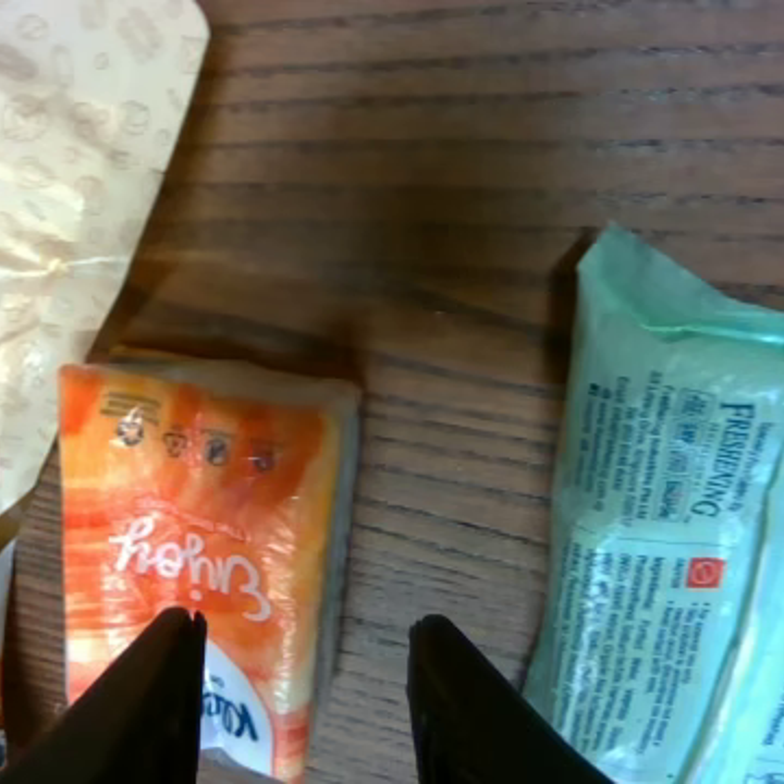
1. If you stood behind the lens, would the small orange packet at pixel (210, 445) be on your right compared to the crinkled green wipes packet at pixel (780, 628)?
no
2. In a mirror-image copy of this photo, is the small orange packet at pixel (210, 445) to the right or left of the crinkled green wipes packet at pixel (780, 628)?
right
